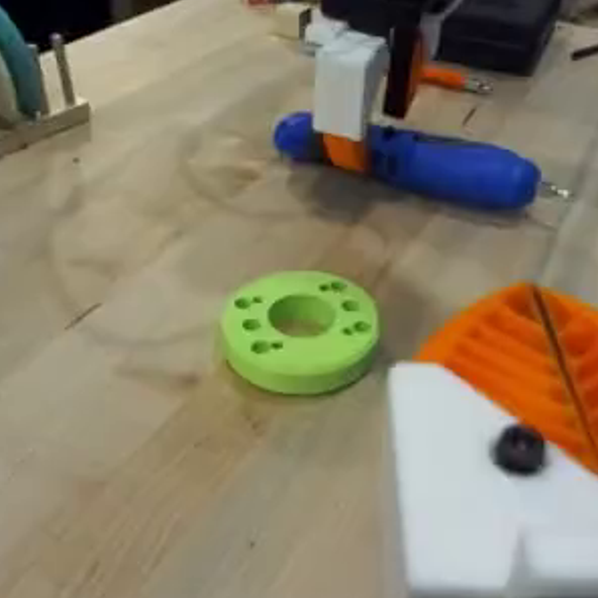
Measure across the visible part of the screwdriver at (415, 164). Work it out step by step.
Actual span ≈ 23.5 cm
Opposite edges: (275, 139), (567, 191)
Span in pixels = √((567 − 275)² + (191 − 139)²) = 297 px
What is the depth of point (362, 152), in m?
0.541
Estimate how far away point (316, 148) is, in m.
0.573
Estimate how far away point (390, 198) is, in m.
0.558
